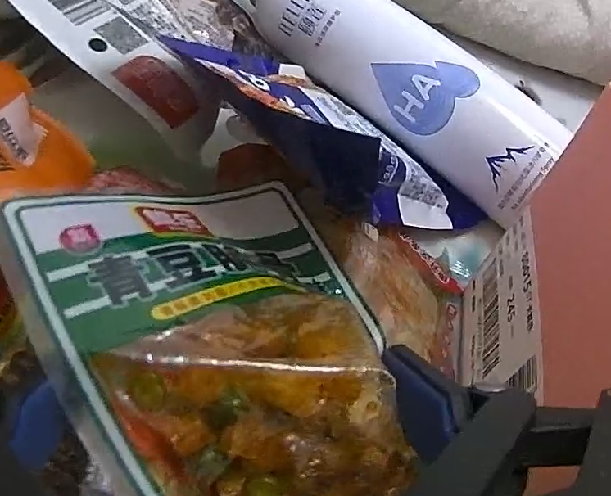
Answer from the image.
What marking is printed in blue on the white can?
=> A heart shape with "HA"
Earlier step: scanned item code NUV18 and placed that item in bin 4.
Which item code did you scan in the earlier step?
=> NUV18
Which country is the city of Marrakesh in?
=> Marrakesh is in Morocco.
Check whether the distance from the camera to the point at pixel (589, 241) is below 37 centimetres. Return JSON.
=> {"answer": true}
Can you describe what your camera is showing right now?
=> Dark gripper jaws are at a clear-fronted food packet with a green and white label, surrounded by other snack packages, a white spray can and a pinkish-orange box-like object.
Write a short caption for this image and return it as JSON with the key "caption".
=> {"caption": "A gripper at a packaged snack among assorted packets and a white can"}
